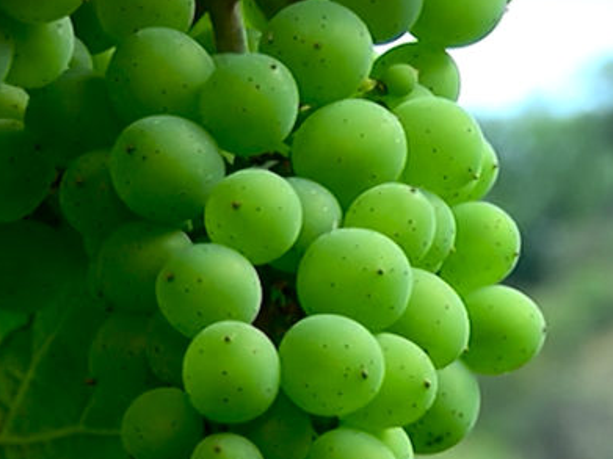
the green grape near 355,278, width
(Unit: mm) around 14 mm
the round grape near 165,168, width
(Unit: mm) around 14 mm
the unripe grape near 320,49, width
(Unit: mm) around 14 mm
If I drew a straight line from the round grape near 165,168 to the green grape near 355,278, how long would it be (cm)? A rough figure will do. around 3 cm
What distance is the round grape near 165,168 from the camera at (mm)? around 243 mm
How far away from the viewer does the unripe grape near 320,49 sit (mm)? around 249 mm
